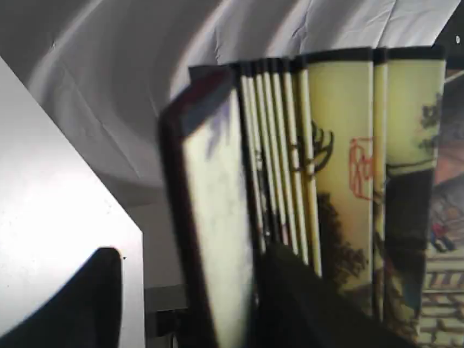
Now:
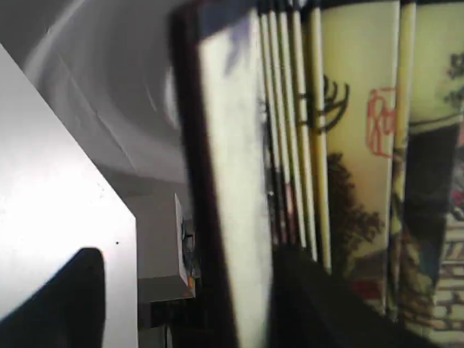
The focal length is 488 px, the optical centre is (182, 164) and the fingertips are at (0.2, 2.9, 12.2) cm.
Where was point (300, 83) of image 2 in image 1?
[292, 134]
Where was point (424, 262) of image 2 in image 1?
[407, 294]
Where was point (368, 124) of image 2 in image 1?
[351, 169]
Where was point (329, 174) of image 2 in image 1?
[319, 213]
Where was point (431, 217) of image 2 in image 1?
[411, 252]
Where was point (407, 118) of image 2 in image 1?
[384, 165]
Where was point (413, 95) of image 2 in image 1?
[389, 144]
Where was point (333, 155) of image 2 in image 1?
[322, 194]
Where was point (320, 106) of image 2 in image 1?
[309, 155]
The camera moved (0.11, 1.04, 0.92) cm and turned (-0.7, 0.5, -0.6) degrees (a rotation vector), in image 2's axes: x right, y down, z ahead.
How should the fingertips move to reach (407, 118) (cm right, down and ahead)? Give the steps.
Match in image 1: (384, 165)
Lens distortion: small
Corrected for the turn = (384, 165) rotated by (0.7, -0.5, 0.6) degrees = (379, 161)
Shift in y = 161 - 118 = 43 px
Pixels from centre = 161 - 164 = -3 px
Depth = (focal length * move down - pixels from centre * move ahead) / shift = (488 * 1.04 - (-3) * 0.92) / 43 = (507.52 - (-2.76)) / 43 = 510.28 / 43 = 11.9 cm
Right of the camera = (x - centre x) * depth / focal length = (407 - 182) * 11.9 / 488 = 5.5 cm
Down from the camera = (y - centre y) * depth / focal length = (118 - 164) * 11.9 / 488 = -1.1 cm
From the fingertips = (right, down, depth) - fingertips = (5.5, -1.1, 11.9) - (0.2, 2.9, 12.2) = (5.3, -4.0, -0.3) cm
Between the fingers? no
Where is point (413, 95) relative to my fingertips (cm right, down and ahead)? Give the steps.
Match in image 1: (389, 144)
Lens distortion: small
Corrected for the turn = (389, 144) rotated by (0.7, -0.5, 0.6) degrees = (384, 140)
Shift in y = 140 - 95 = 45 px
Pixels from centre = 140 - 164 = -24 px
Depth = (focal length * move down - pixels from centre * move ahead) / shift = (488 * 1.04 - (-24) * 0.92) / 45 = (507.52 - (-22.08)) / 45 = 529.6 / 45 = 11.8 cm
Right of the camera = (x - centre x) * depth / focal length = (413 - 182) * 11.8 / 488 = 5.6 cm
Down from the camera = (y - centre y) * depth / focal length = (95 - 164) * 11.8 / 488 = -1.7 cm
From the fingertips = (right, down, depth) - fingertips = (5.6, -1.7, 11.8) - (0.2, 2.9, 12.2) = (5.4, -4.6, -0.4) cm
Between the fingers? no
